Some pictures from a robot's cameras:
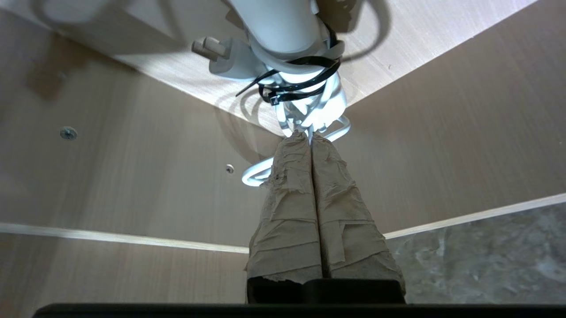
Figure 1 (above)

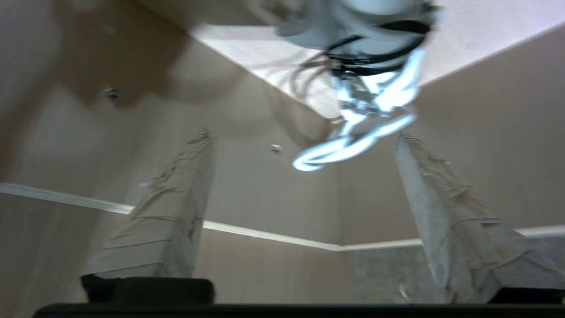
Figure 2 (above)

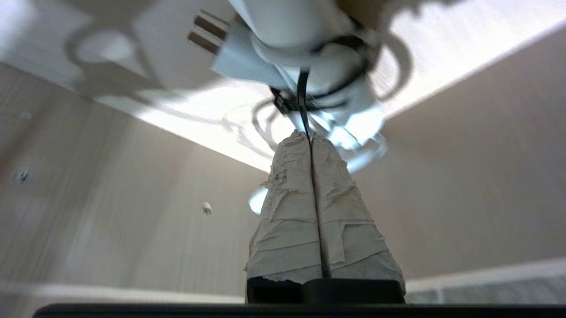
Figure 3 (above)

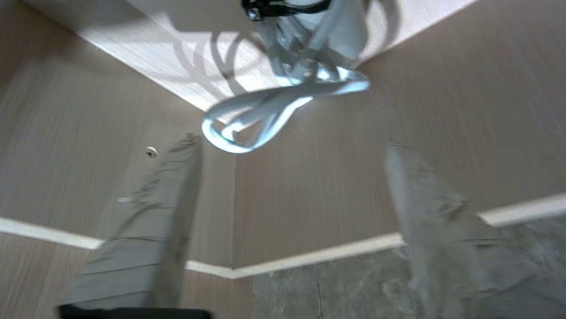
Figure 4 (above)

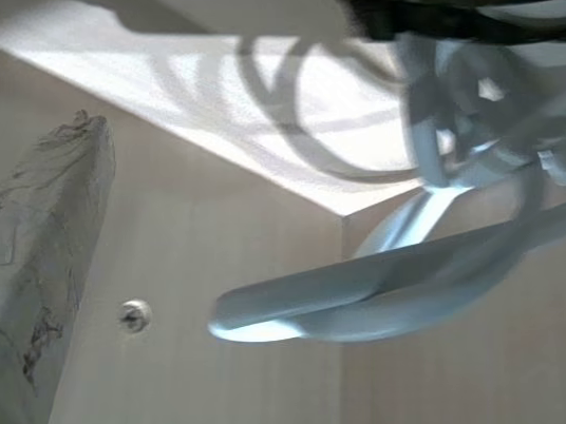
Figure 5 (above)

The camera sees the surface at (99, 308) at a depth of 0.165 meters.
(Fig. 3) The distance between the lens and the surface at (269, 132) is 0.230 meters.
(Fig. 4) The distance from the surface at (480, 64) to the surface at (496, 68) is 0.009 meters.
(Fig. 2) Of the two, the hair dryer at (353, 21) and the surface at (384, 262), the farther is the surface at (384, 262).
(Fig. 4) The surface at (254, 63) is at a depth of 0.222 meters.
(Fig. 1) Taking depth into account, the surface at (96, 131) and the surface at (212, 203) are 0.091 meters apart.
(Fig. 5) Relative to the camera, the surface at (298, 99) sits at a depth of 0.175 meters.
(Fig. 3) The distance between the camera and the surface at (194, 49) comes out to 0.161 meters.
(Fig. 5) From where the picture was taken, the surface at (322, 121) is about 0.184 meters away.
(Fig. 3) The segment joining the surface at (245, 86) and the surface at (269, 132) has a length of 0.049 meters.
